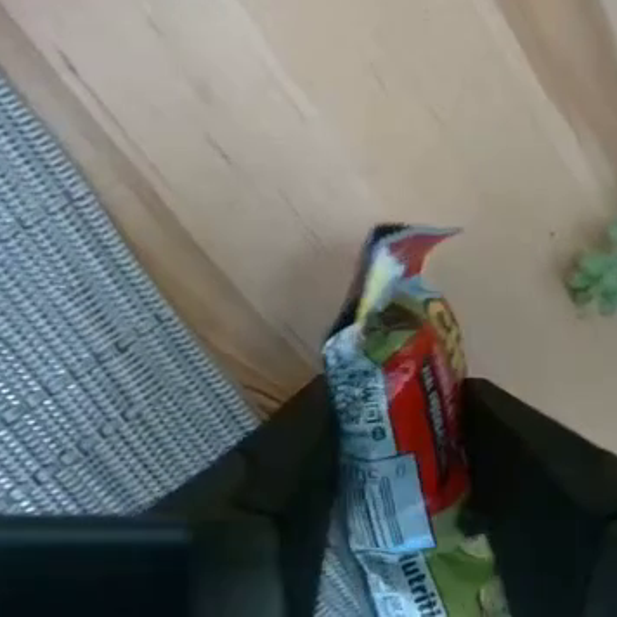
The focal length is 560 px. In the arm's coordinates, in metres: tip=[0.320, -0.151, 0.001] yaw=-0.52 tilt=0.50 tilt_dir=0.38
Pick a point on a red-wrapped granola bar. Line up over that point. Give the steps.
Red-wrapped granola bar: at (397, 428)
Where the gripper would land: (409, 408)
Offset right in the image ≈ -0.011 m
Offset up in the image ≈ -0.001 m
Image right, in the arm's axes = (cos(yaw), sin(yaw)) = (cos(-0.52), sin(-0.52)) = (0.868, -0.497)
Image up, in the arm's axes = (-sin(yaw), cos(yaw)) = (0.497, 0.868)
Move = offset right × image right + offset up × image up = -0.011 × (0.868, -0.497) + (-0.001) × (0.497, 0.868) = (-0.010, 0.005) m
Goal = tip + move = (0.320, -0.151) + (-0.010, 0.005) = (0.310, -0.146) m
Distance to move = √((-0.010)² + 0.005²) = 0.011 m
Lined up before moving (within 0.02 m)? 0.011 < 0.02, so yes
